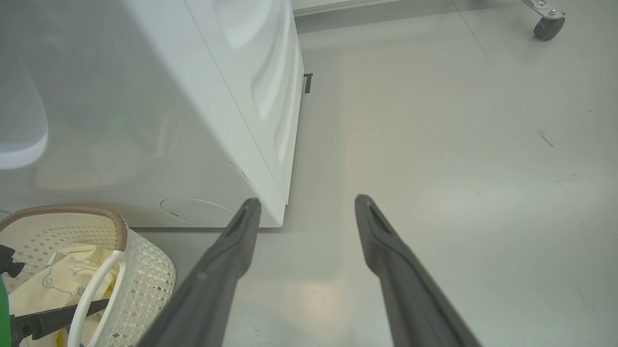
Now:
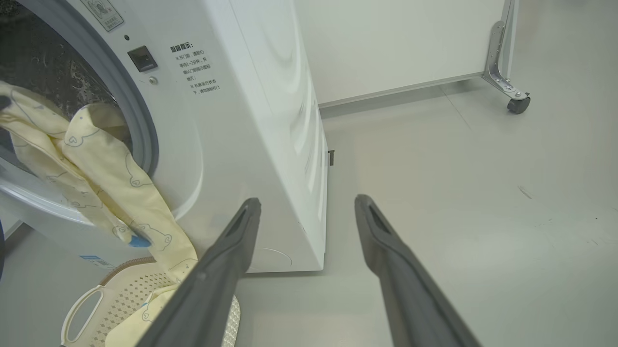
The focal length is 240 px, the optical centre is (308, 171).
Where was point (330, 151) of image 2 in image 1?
[307, 75]
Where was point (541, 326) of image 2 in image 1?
[551, 308]
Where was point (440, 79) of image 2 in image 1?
out of view
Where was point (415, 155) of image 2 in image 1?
[414, 84]
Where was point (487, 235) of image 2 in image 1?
[495, 190]
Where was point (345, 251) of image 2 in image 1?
[314, 203]
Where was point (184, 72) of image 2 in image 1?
out of view
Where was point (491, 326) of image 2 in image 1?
[489, 305]
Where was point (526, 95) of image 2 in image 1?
[561, 15]
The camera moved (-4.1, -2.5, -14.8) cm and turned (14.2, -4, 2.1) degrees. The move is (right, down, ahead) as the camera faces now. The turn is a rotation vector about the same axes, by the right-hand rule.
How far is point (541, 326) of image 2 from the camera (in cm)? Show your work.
Match in image 1: (551, 308)
Lens distortion: too large to triangulate
Depth by eye ≈ 36.2 cm
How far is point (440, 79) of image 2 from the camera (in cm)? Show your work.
Match in image 1: out of view, so can't triangulate
Depth by eye ≈ 85.1 cm
